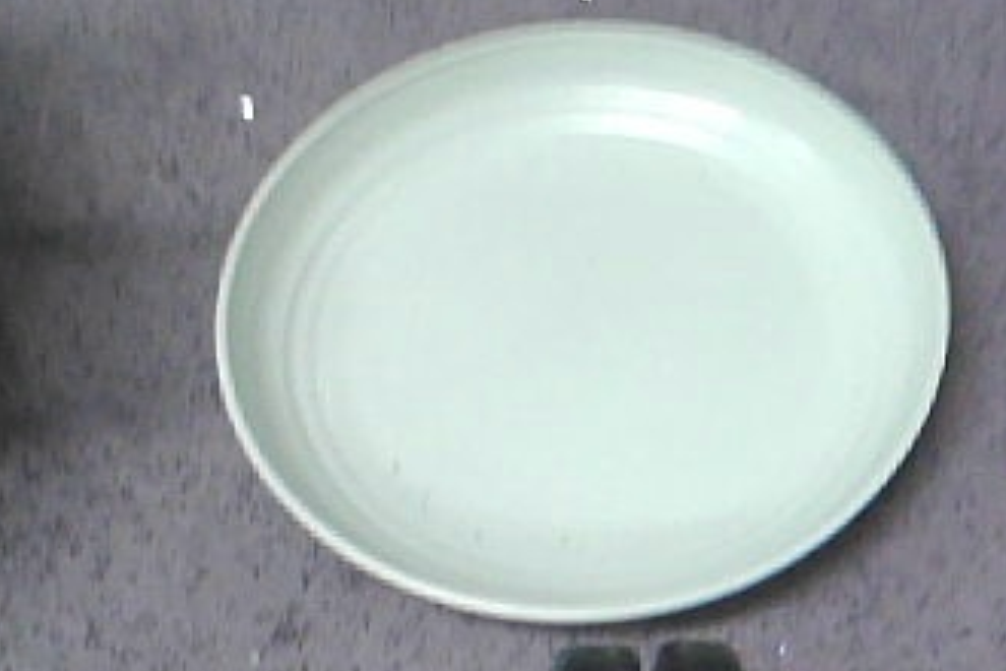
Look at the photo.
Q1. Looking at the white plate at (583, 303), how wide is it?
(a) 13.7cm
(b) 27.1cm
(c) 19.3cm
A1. c

